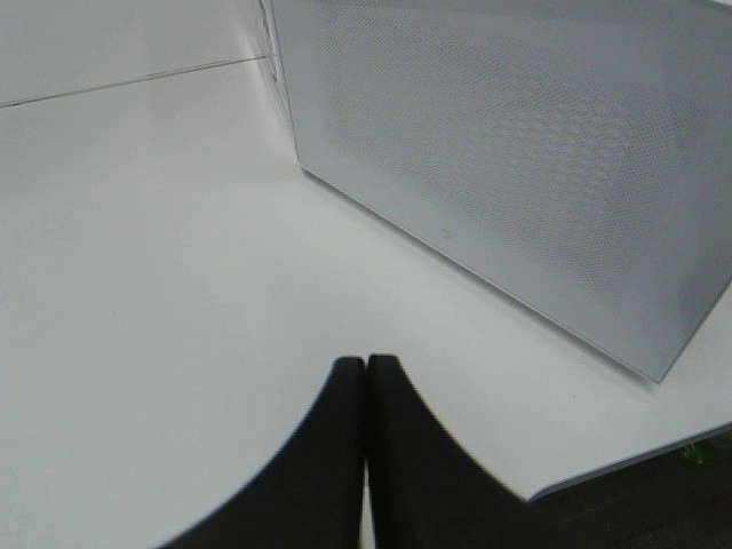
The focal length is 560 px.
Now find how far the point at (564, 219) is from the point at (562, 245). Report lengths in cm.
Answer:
Roughly 2.2 cm.
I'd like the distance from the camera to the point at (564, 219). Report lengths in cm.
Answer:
Roughly 34.8 cm.
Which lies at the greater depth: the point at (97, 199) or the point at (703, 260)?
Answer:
The point at (97, 199).
